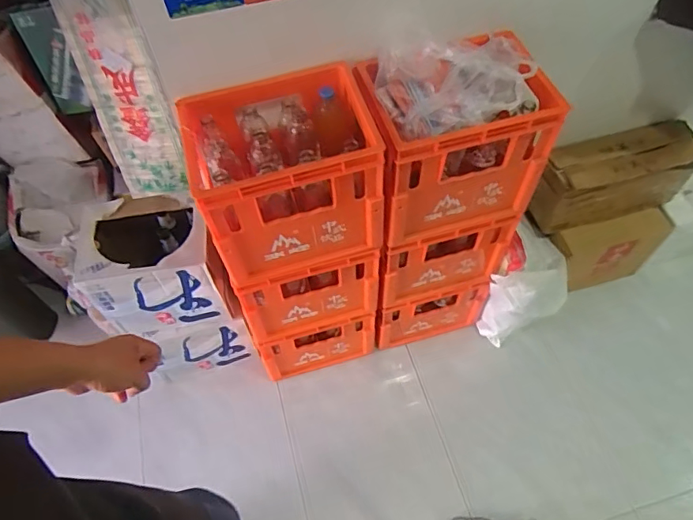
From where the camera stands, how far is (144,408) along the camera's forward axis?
1464mm

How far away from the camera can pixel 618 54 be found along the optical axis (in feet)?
3.851

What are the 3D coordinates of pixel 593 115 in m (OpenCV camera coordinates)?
(0.640, -0.374, 1.347)

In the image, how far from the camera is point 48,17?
3.974 feet

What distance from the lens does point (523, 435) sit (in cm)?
140.7

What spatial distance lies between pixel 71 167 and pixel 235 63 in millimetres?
697

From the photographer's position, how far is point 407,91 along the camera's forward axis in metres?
0.869

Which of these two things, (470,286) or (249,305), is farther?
(470,286)

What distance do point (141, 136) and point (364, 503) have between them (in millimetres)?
1111

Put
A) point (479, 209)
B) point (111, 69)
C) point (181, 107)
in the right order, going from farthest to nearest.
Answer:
point (111, 69) → point (479, 209) → point (181, 107)

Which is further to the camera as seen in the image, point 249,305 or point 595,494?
point 595,494

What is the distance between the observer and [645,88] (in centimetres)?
128.7

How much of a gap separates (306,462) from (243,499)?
19.2 centimetres

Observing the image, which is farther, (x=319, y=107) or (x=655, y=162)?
(x=655, y=162)

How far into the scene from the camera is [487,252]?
1255 millimetres

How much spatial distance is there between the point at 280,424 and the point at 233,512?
1.897ft

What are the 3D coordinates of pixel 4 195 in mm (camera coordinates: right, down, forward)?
(-993, -186, 1493)

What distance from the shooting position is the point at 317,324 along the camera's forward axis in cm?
128.4

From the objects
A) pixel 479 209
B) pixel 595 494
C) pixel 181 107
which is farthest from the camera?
pixel 595 494

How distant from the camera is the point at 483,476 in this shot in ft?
4.481

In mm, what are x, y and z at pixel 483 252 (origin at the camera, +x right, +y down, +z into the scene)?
(335, -18, 1266)

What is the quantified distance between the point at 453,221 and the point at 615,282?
2.838 ft

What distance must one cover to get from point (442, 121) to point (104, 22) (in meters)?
0.796
